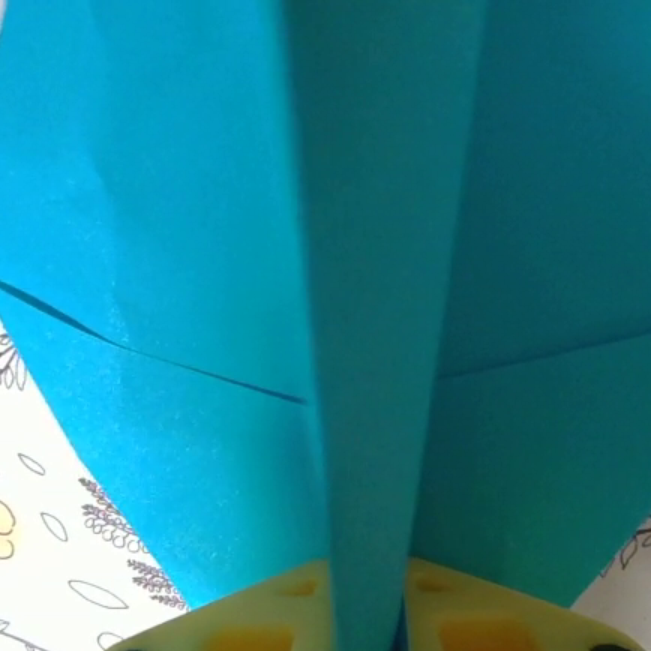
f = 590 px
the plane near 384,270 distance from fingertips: 0.05 metres
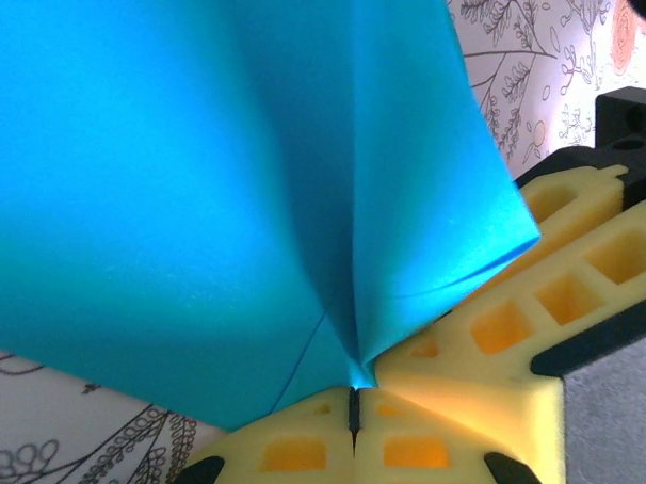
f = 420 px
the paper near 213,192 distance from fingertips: 0.06 metres
